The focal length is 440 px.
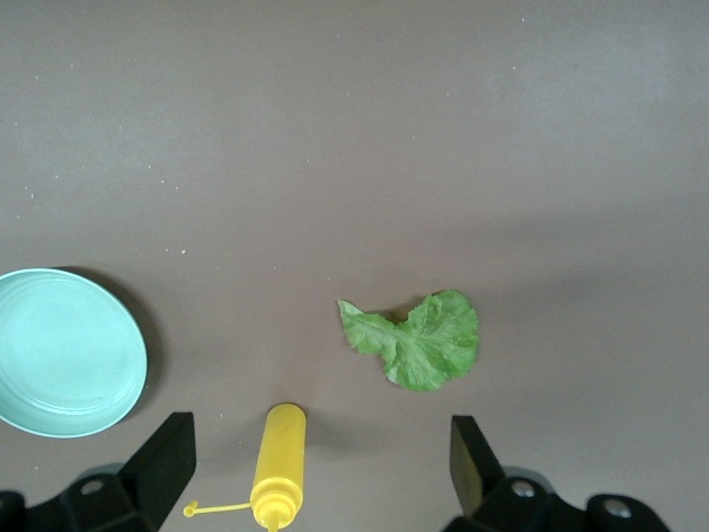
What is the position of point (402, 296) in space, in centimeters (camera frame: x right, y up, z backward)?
(5.5, -3.5, -49.9)

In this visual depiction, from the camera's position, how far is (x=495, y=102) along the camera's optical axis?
0.454 m

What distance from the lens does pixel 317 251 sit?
1.583ft

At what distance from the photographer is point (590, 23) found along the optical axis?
1.447 feet

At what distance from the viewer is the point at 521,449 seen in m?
0.550

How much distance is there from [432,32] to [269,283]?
1.027ft

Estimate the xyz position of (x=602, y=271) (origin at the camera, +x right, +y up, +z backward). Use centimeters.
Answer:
(28.7, -0.6, -50.0)

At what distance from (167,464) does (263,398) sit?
410 mm

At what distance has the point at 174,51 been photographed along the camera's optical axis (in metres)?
0.432

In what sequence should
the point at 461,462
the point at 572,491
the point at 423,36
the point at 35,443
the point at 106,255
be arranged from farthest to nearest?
the point at 572,491
the point at 35,443
the point at 106,255
the point at 423,36
the point at 461,462

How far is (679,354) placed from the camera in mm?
527

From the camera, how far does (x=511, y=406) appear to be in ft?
1.756

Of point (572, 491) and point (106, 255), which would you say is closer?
point (106, 255)

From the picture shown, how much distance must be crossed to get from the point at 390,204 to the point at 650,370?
384mm

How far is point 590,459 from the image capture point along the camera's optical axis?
21.91 inches

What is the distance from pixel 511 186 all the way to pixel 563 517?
42.0 cm

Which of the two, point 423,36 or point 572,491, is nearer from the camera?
point 423,36

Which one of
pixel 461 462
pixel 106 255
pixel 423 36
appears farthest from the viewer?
pixel 106 255

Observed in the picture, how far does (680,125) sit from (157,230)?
578 millimetres

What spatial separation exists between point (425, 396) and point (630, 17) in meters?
0.465

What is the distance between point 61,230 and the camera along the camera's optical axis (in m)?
0.468

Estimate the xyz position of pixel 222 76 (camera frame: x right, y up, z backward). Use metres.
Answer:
(-0.133, 0.192, -0.439)

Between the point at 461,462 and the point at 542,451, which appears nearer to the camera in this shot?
the point at 461,462
